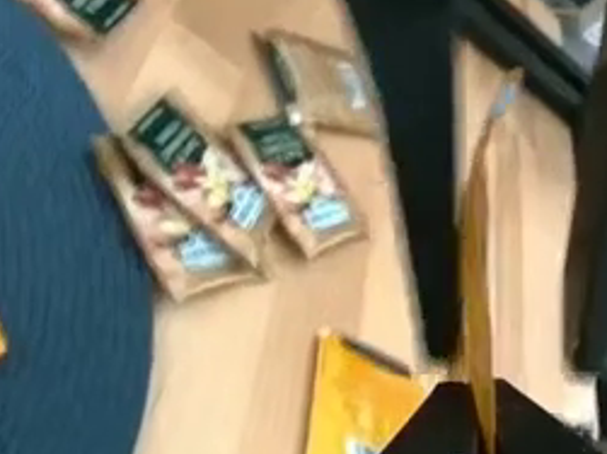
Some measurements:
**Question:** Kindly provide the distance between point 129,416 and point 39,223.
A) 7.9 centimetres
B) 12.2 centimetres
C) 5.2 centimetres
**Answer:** A) 7.9 centimetres

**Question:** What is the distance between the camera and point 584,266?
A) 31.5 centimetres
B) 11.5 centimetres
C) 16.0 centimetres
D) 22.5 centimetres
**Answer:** B) 11.5 centimetres

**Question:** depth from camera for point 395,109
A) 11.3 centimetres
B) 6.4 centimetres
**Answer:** A) 11.3 centimetres

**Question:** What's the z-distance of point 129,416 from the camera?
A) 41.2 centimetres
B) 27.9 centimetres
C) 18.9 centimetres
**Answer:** B) 27.9 centimetres

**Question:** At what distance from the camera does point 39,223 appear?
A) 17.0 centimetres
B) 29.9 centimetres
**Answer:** B) 29.9 centimetres

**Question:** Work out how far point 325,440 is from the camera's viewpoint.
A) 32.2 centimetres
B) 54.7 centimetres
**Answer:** A) 32.2 centimetres

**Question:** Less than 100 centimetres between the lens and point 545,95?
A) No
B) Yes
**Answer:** B) Yes

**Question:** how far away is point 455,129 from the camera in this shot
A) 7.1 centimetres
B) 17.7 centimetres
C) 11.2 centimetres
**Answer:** C) 11.2 centimetres

